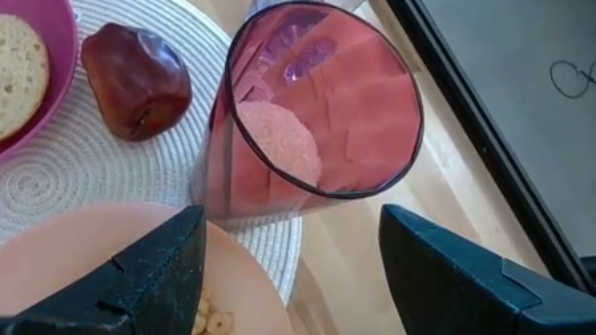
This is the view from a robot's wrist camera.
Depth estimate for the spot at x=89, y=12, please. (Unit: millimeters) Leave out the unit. 315
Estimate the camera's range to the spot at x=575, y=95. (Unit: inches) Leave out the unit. 79.9
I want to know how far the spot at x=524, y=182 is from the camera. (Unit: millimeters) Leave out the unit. 426
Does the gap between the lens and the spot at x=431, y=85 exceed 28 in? No.
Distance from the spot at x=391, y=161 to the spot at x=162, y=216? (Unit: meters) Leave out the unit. 0.123
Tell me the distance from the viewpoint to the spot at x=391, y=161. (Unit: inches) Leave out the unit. 7.8
